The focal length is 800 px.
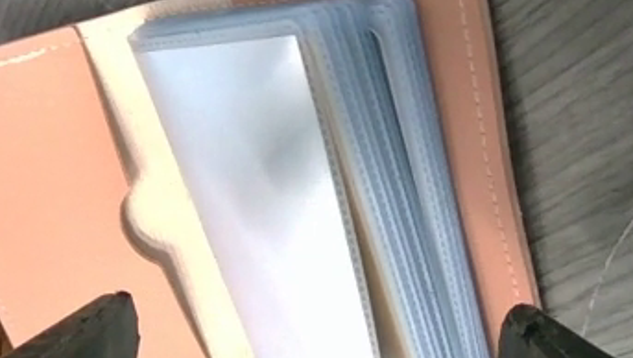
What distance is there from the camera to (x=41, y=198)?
0.20 metres

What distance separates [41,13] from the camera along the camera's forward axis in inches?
8.54

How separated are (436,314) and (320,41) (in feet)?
0.20

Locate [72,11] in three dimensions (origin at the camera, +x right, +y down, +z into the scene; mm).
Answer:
(-63, -43, 209)

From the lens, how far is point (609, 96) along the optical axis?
13.8 cm

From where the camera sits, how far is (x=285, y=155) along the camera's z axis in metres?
0.16

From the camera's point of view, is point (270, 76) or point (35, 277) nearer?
point (270, 76)

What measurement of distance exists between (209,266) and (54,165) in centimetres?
4.7

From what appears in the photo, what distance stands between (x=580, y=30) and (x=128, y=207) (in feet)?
0.40

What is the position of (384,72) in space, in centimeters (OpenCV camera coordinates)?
(1.2, -1.9, 14.5)

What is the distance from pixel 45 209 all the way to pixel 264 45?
0.09 metres

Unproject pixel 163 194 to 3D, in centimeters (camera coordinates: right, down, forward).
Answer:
(-3.9, 0.4, 20.4)

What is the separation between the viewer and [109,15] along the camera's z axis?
189mm

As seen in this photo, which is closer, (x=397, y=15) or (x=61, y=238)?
(x=397, y=15)

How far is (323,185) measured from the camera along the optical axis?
0.504 ft

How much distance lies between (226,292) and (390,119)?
8.6cm

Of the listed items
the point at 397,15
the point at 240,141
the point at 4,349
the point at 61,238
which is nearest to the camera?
the point at 397,15

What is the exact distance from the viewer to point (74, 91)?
195mm

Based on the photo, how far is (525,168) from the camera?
6.09 inches

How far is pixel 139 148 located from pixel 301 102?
67 mm

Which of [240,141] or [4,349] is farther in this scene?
[4,349]

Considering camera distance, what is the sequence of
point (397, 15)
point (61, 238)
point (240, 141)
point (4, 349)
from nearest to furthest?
point (397, 15) < point (240, 141) < point (61, 238) < point (4, 349)

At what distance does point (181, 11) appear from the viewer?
0.18 meters
